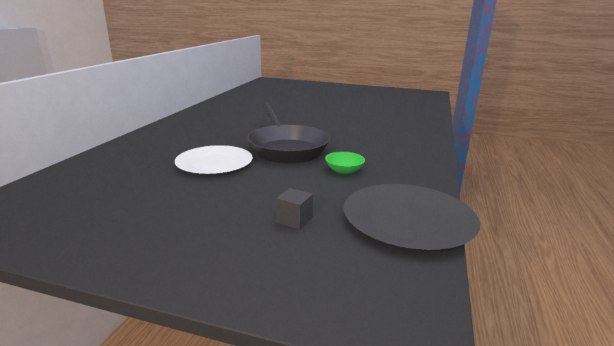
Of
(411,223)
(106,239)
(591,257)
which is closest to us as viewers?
(106,239)

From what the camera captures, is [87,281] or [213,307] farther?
[87,281]

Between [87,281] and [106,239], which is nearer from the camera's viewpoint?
[87,281]

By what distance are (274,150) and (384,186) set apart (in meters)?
0.31

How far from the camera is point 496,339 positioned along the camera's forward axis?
1368 millimetres

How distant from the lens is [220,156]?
1.11m

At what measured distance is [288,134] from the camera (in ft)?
4.15

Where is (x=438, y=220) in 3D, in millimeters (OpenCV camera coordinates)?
(267, 97, 816)

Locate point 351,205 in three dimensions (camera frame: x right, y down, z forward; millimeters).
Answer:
(94, 68, 841)

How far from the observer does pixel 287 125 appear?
4.160 ft

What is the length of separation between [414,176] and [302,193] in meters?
0.37

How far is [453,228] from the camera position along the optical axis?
2.572ft

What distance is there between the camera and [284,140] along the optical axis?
125.5cm

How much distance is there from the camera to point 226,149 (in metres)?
1.15

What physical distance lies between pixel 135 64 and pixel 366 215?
3.059ft

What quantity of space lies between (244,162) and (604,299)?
1508mm

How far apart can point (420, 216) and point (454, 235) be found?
0.09 meters

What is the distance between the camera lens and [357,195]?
87.9 cm

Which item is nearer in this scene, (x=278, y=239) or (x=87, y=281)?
(x=87, y=281)

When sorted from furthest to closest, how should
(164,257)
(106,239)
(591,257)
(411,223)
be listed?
(591,257)
(411,223)
(106,239)
(164,257)

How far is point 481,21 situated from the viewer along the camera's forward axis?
1825mm

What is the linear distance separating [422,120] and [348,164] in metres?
0.57

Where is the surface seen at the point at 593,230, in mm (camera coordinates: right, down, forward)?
(1460, 291, 2043)
